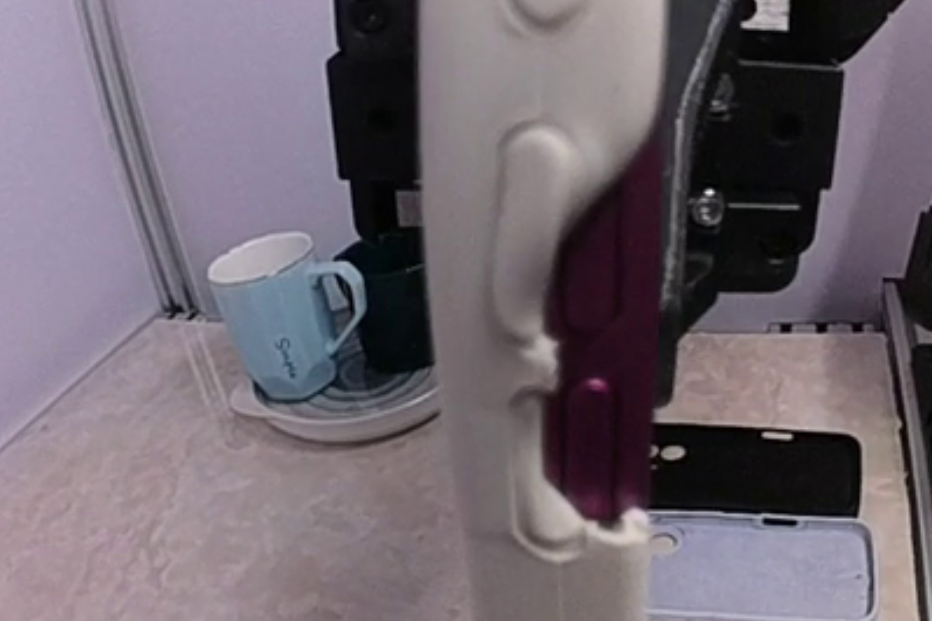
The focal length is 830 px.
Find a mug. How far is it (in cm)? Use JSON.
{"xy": [269, 278], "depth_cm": 54.7}
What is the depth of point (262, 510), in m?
0.504
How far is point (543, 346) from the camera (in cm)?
4.7
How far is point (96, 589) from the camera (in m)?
0.443
